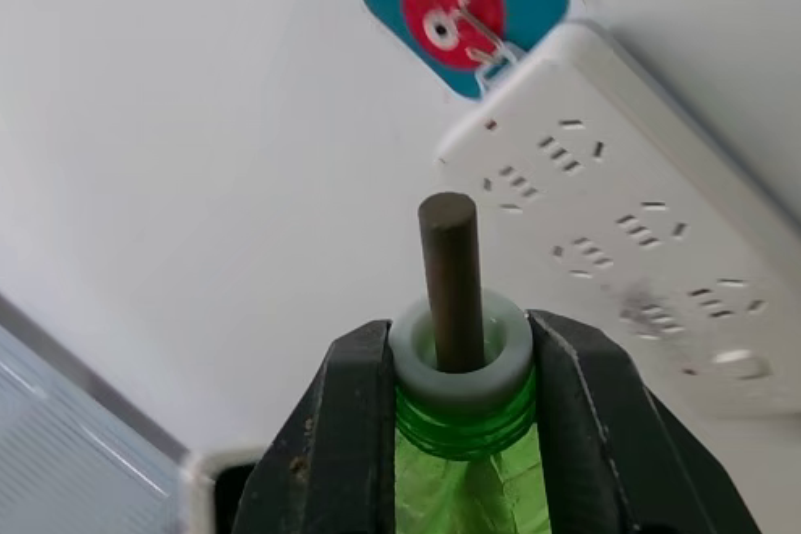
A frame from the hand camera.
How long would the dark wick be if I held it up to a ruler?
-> 25 mm
